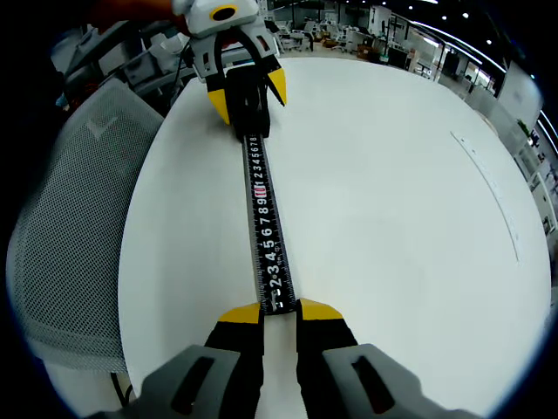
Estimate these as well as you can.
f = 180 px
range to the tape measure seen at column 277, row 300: 11.6cm.
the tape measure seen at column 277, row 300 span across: 2.3cm.
